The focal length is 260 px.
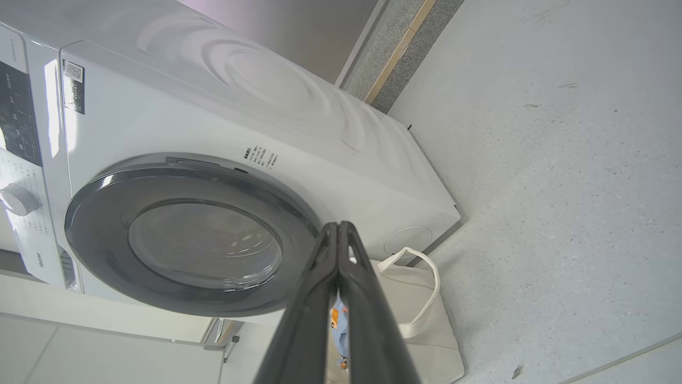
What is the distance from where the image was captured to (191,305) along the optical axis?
63.7cm

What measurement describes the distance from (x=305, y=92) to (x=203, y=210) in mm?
333

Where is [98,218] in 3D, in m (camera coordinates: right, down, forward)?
(-0.407, 0.045, 0.435)

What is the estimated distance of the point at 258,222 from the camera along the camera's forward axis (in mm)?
488

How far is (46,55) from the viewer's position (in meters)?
0.30

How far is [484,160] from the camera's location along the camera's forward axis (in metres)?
0.59

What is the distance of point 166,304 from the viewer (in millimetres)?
616

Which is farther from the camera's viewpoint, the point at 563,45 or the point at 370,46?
the point at 370,46

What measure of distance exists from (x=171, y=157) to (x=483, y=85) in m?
0.72

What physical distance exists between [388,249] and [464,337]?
0.22 metres

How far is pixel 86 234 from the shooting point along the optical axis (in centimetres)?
45.4

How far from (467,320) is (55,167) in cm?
76.4

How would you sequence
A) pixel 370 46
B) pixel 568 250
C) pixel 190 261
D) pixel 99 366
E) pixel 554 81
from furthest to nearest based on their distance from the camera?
pixel 99 366
pixel 370 46
pixel 190 261
pixel 554 81
pixel 568 250

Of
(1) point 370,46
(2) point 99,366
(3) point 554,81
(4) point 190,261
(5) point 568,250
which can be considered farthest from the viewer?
(2) point 99,366

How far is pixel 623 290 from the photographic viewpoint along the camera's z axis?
326 millimetres

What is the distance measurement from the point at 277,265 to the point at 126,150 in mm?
360

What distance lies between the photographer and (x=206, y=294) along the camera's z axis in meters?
0.65

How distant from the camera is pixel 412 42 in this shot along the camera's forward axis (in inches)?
36.02

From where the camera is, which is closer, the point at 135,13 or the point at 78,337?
the point at 135,13

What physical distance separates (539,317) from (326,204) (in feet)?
1.29

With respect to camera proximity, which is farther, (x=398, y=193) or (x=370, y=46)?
(x=370, y=46)

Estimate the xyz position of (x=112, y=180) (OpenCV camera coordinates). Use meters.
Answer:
(-0.333, -0.017, 0.379)

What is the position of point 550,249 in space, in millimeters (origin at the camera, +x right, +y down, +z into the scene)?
(348, 95, 422)
